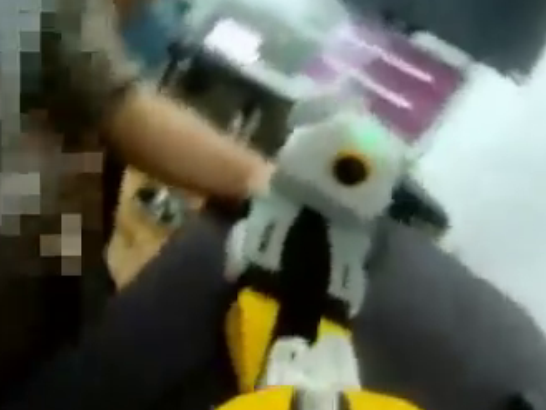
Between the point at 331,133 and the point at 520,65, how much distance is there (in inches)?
21.81

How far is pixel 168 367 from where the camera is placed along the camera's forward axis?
0.150 m

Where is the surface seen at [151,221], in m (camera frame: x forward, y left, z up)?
(1.559, 0.561, -0.070)

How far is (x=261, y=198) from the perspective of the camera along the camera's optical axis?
224 mm

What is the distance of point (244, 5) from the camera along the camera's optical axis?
2.289m

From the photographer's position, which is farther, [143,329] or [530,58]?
[530,58]

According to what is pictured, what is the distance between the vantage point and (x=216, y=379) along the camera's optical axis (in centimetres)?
15.7

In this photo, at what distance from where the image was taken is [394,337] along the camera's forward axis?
10.78 inches

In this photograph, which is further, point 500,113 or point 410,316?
point 500,113

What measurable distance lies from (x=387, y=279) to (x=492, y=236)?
0.825m

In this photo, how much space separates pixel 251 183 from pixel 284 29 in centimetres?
233.8

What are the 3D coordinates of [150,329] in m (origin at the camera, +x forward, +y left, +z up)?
(0.165, 0.064, -0.062)

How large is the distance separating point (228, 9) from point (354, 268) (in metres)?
2.598

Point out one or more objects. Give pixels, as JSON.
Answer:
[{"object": "earphone", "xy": [317, 409]}]

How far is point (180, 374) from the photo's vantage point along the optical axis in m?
0.149

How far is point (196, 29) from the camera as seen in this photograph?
2.370 metres

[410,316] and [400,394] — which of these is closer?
[400,394]

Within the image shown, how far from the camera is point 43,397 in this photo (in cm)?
10.1
